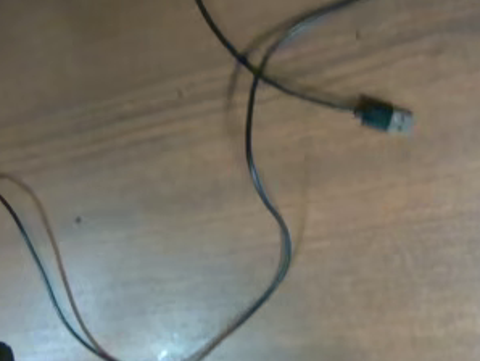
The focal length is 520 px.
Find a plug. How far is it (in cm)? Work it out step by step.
Pixel: (387, 118)
Endpoints: (357, 107), (412, 125)
Span in pixels = √((412 - 357)² + (125 - 107)²) = 58 px
True span ≈ 3.5 cm
Depth = focal length × true span / span in pixels = 520 × 3.5 / 58 = 31.4 cm
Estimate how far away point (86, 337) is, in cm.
45.7
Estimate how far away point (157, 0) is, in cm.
34.1
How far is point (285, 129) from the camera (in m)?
0.342
